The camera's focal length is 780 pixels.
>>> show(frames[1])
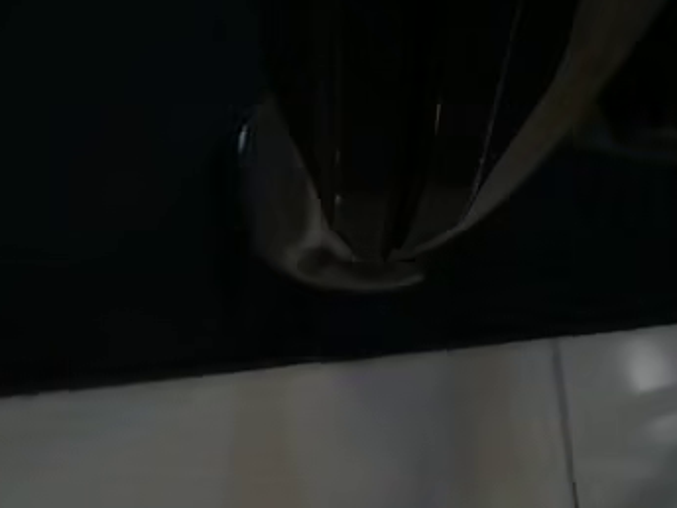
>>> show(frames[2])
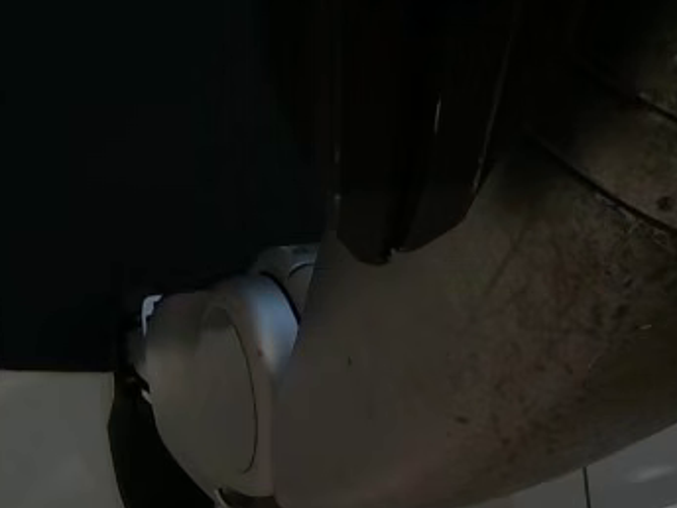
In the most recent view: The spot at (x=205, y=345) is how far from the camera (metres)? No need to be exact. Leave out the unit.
0.27

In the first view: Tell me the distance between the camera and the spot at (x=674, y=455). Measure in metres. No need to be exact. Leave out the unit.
0.76

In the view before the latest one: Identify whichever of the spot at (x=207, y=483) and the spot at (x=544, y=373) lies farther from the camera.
spot at (x=544, y=373)

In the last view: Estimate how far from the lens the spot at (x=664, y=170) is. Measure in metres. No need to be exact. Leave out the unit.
0.09

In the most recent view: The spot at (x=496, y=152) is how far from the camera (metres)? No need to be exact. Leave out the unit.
0.09

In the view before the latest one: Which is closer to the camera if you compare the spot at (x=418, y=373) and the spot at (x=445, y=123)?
spot at (x=445, y=123)

